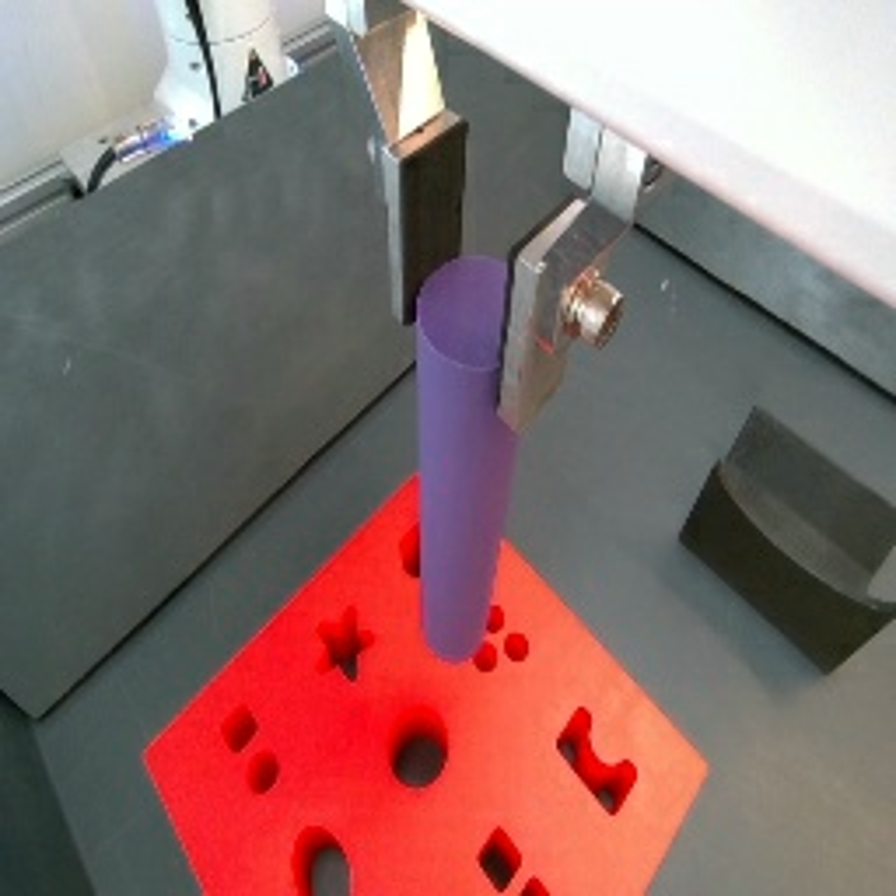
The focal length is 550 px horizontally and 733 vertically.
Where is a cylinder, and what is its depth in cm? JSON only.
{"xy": [467, 456], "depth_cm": 16.8}
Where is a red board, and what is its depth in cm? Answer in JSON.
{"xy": [558, 775], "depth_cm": 30.3}
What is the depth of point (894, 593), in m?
0.407
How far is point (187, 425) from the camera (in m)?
0.404
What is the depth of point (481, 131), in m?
0.512
